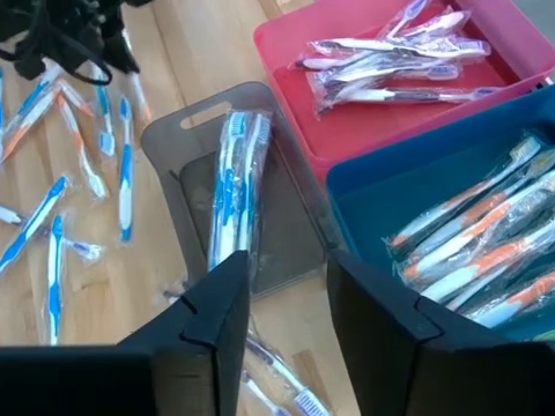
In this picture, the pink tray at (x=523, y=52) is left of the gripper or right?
right
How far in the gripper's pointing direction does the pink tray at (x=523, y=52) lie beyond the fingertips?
315 millimetres
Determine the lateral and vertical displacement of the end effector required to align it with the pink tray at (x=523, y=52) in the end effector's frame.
255 millimetres to the right; 67 millimetres up
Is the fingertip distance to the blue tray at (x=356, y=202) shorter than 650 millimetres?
yes
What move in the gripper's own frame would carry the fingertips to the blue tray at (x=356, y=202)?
87 millimetres to the right; 80 millimetres down; 271 millimetres forward
